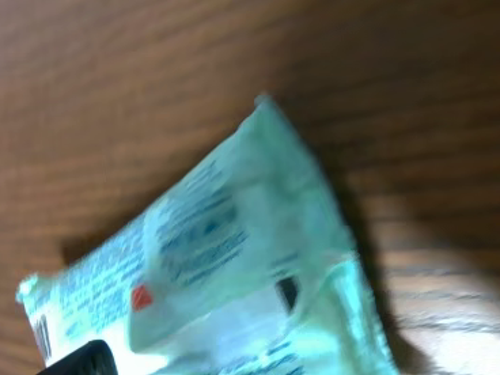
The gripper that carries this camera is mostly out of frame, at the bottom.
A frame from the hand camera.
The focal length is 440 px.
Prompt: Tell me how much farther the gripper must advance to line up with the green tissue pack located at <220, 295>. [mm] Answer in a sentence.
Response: Depth-wise, along the approach, the green tissue pack located at <220, 295> lies in front of the fingers by 12 mm.

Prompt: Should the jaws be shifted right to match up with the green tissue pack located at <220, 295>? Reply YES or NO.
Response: NO

